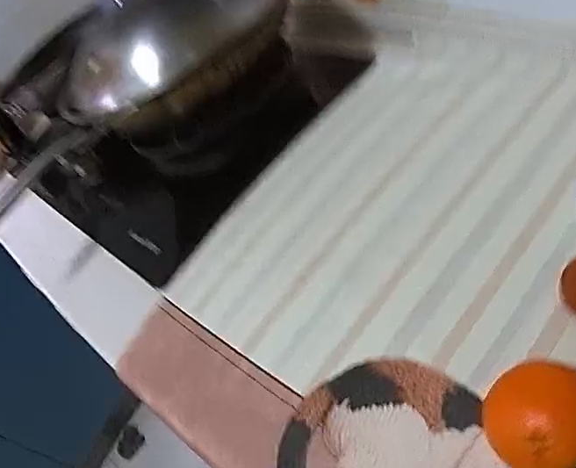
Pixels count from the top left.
Between the surface at x=476, y=369 and the surface at x=152, y=256, the one that lies farther from the camera is the surface at x=152, y=256.
The depth of the surface at x=290, y=179 is 59 centimetres.
The actual distance between the surface at x=443, y=174 and the surface at x=152, y=256 is close to 33 centimetres.
Weighing the surface at x=402, y=121 against the surface at x=448, y=363 for camera distance, the nearer is the surface at x=448, y=363.
The distance between the camera and the surface at x=443, y=174 comes out to 51 centimetres.
The camera is separated from the surface at x=287, y=383 by 43 centimetres.
The distance of the surface at x=290, y=179 from the surface at x=476, y=369 is about 30 centimetres.
